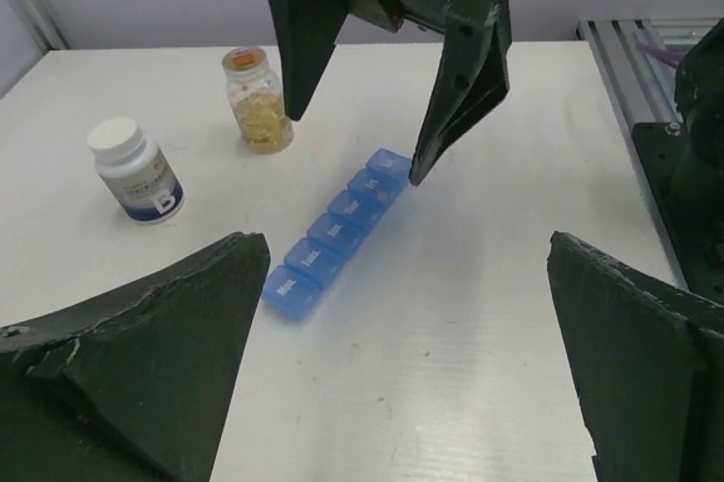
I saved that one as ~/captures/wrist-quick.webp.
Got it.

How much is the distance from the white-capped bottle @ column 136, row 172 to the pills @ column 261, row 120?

0.118 metres

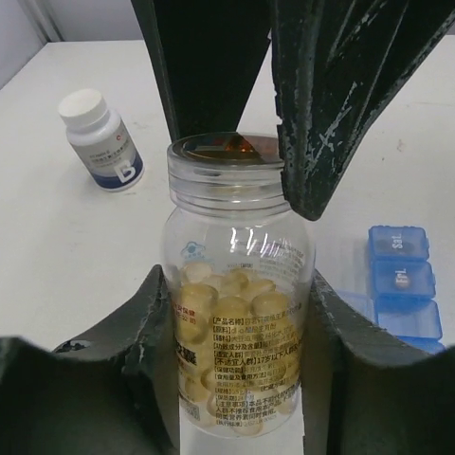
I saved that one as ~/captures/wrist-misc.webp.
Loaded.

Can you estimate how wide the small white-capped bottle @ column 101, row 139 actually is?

0.049 metres

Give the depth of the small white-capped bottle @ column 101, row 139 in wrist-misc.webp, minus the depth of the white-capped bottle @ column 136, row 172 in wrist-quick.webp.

-0.074 metres

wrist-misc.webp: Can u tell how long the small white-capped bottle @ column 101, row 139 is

0.094 metres

